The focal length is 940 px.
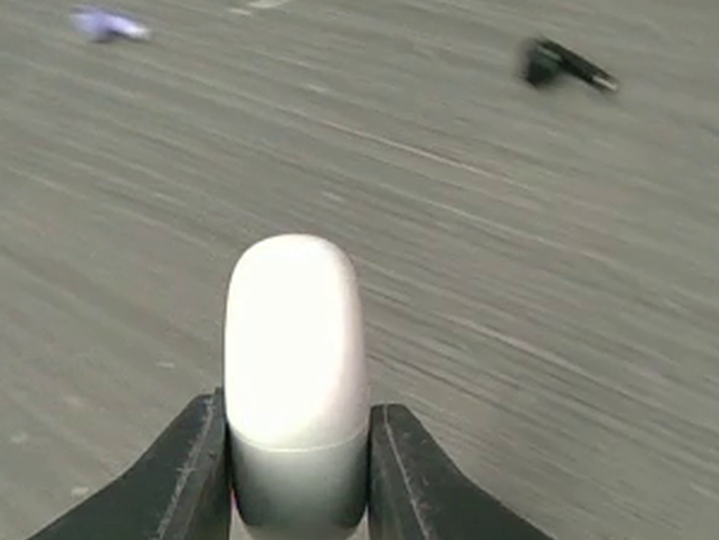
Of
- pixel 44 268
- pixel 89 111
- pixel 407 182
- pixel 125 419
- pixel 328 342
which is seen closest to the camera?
pixel 328 342

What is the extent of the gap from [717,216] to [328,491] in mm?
198

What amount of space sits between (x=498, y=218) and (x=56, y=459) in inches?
6.51

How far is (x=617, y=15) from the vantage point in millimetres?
339

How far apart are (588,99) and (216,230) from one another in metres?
0.137

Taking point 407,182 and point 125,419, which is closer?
point 125,419

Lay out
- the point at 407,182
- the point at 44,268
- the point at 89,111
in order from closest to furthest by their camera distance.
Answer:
the point at 407,182, the point at 44,268, the point at 89,111

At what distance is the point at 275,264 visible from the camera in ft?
0.457

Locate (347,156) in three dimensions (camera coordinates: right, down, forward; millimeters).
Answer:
(-5, -40, 339)

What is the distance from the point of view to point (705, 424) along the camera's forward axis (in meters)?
0.253

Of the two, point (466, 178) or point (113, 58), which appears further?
point (113, 58)

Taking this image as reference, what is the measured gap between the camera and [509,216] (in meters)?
0.306

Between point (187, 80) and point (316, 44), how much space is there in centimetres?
5.6

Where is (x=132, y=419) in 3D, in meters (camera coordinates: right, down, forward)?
(-0.075, 0.049, 0.304)

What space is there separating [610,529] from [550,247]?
90 mm

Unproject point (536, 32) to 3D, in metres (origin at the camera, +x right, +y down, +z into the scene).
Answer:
(0.063, -0.086, 0.346)

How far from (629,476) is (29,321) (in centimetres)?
21.6

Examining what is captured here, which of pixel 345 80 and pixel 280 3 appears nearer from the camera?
pixel 345 80

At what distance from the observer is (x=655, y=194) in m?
0.296

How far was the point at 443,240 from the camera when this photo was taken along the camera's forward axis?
0.308m

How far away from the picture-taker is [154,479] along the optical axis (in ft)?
0.349

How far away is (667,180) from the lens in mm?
297

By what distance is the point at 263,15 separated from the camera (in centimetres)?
39.3
